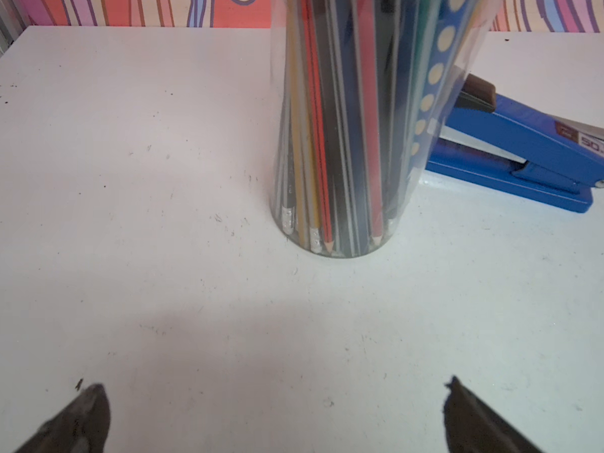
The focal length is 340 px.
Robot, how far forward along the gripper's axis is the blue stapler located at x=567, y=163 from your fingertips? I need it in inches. 5.5 in
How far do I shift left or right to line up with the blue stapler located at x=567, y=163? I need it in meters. 0.184 m to the right
